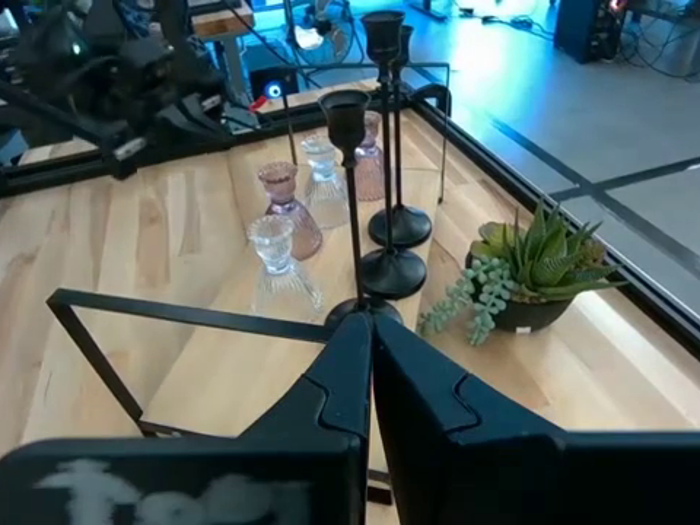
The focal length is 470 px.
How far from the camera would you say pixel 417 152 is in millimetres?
754

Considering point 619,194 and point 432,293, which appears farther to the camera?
point 619,194

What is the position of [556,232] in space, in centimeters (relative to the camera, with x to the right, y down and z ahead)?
(16.5, -2.4, 38.6)

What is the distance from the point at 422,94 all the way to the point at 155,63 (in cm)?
51.7

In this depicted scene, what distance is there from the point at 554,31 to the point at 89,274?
3.922m

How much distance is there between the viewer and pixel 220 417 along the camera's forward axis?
1.176 feet

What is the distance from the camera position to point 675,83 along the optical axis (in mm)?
2890

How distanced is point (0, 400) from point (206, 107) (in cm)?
37.7

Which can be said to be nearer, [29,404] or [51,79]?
[29,404]

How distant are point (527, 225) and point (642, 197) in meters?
1.790

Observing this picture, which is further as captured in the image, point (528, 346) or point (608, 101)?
point (608, 101)

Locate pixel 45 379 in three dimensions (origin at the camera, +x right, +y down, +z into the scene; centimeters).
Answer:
(-30.1, 11.6, 45.4)

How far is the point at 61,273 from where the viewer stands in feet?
1.911

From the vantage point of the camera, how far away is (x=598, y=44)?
3342 millimetres

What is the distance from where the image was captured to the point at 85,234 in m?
0.648

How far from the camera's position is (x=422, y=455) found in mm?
72

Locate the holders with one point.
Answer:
[381, 131]

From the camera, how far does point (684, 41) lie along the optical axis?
307.7 cm
